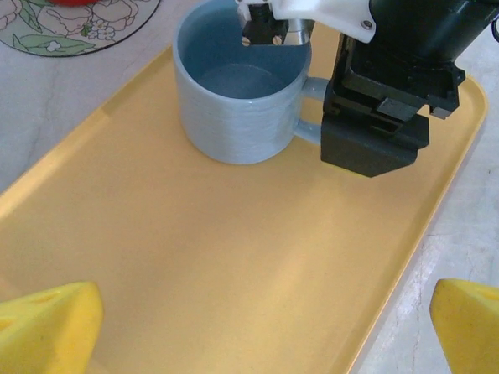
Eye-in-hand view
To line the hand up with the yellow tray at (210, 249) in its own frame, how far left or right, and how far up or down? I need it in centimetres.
left: 4.0 / down: 8.6

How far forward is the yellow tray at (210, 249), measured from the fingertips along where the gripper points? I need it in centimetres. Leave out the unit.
12.9

